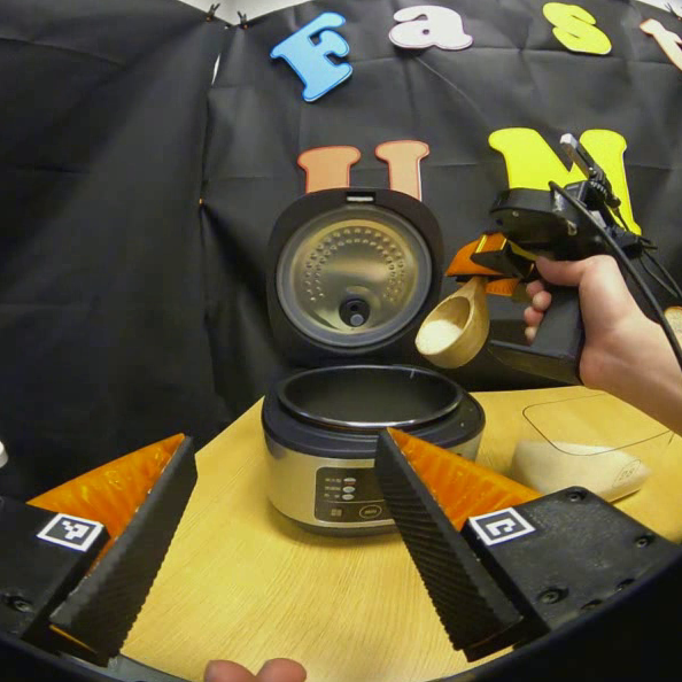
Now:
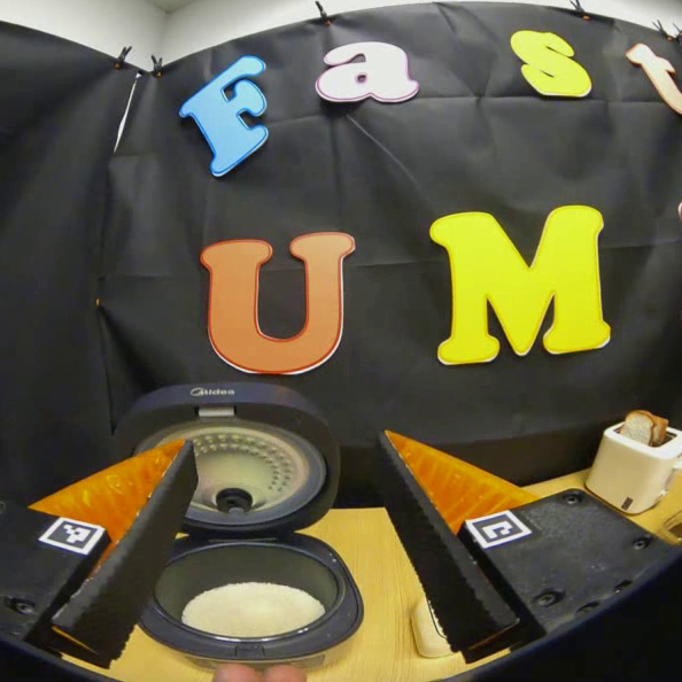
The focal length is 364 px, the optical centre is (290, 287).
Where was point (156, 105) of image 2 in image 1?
[246, 49]
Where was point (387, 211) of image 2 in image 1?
[453, 127]
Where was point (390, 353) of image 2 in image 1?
[462, 232]
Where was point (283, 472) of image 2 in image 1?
[399, 276]
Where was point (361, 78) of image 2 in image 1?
[425, 32]
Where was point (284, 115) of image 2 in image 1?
[364, 56]
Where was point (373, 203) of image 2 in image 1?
[442, 121]
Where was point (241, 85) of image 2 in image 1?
[325, 34]
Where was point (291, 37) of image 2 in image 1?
out of view
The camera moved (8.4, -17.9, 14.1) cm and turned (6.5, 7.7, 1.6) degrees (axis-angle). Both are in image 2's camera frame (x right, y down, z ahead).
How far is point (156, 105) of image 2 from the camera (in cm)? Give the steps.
Match in image 1: (246, 49)
Lens distortion: too large to triangulate
Depth by eye ~ 87.6 cm
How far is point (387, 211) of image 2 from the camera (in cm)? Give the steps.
Match in image 1: (453, 127)
Lens distortion: too large to triangulate
Depth by eye ~ 63.2 cm
